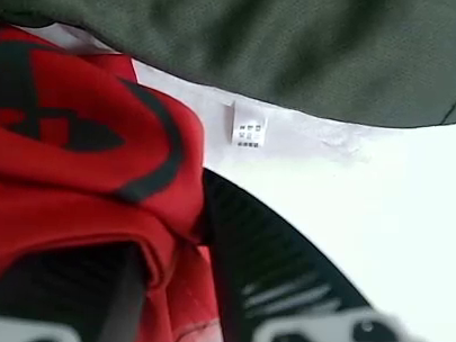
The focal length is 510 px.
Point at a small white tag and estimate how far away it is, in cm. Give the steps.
Location: (249, 118)
Endpoints: (233, 124), (265, 126)
Apparent size = sqrt((265 - 233)^2 + (126 - 124)^2) = 32 px
True size: about 1.3 cm
Depth = focal length * true size / apparent size = 510 * 1.3 / 32 = 20.7 cm
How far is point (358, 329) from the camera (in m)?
0.08
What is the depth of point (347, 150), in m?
0.22
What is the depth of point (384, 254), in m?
0.22
